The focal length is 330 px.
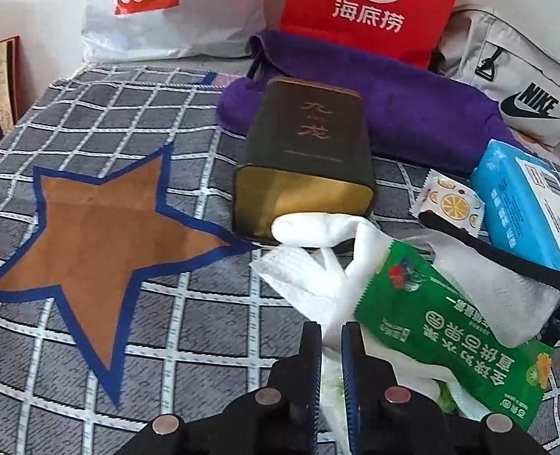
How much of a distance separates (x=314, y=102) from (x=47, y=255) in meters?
0.211

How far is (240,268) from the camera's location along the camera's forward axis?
19.8cm

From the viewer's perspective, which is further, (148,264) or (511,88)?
(511,88)

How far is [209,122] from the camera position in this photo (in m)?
0.287

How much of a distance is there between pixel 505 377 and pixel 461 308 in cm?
4.4

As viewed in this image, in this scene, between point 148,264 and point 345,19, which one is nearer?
point 148,264

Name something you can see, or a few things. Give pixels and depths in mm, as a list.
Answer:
- grey checked tablecloth (67, 358): 143 mm
- dark tea tin (308, 155): 179 mm
- purple towel (388, 101): 371 mm
- green snack packet (447, 337): 132 mm

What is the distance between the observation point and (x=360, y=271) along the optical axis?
0.150 meters

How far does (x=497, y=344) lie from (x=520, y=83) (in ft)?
1.551

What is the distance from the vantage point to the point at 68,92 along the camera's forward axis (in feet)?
0.987

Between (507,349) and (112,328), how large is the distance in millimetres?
208

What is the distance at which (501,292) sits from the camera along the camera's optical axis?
148mm

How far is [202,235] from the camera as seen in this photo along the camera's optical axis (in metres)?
0.209

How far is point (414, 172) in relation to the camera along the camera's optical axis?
0.289 metres

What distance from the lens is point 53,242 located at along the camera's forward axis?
0.186m

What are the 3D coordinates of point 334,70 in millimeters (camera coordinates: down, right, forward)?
(-207, 66, 396)

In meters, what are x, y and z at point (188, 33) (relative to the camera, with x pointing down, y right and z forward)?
(-0.232, -0.118, 0.337)
